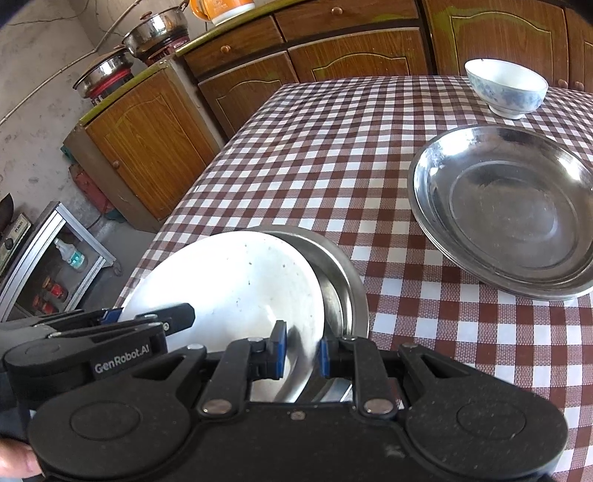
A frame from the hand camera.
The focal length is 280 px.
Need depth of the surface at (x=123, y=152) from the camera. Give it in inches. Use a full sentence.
Looking through the camera, the surface at (x=123, y=152) is about 32.5 in away.
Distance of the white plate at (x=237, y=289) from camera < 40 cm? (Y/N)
Y.
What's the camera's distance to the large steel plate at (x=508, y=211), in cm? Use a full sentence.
Seen from the camera, the large steel plate at (x=508, y=211) lies at a depth of 19.2 cm.
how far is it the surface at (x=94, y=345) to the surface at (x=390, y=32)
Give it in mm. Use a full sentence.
Taking depth into account, the surface at (x=94, y=345) and the surface at (x=390, y=32) are 761 mm apart.
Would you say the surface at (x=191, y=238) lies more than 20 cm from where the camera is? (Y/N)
Y.
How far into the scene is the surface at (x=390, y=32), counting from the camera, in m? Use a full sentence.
The z-distance from the camera to the surface at (x=390, y=32) is 0.469 m.
